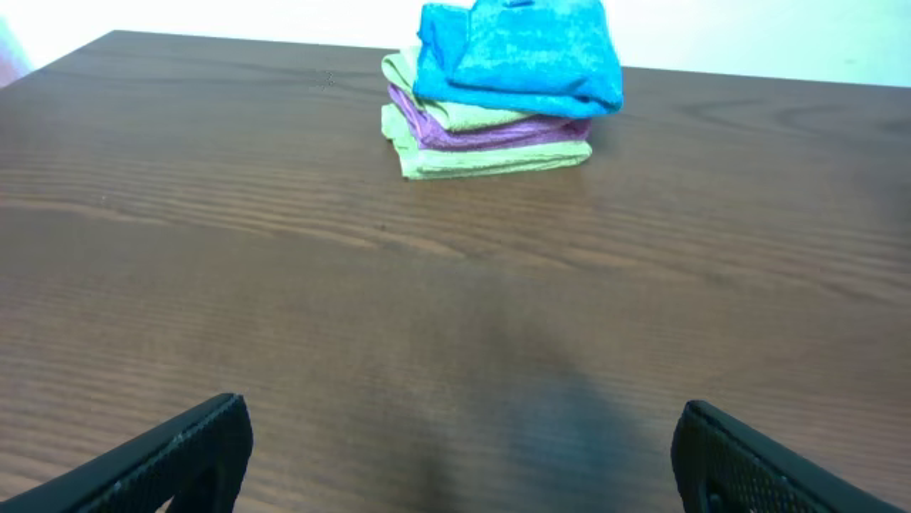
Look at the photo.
To avoid the bright blue cloth at column 520, row 57, the gripper should sidestep left.
Relative to the gripper, the purple cloth at column 538, row 128 is on the right.
best vertical move in the frame to get closer to the bright blue cloth at column 520, row 57: up
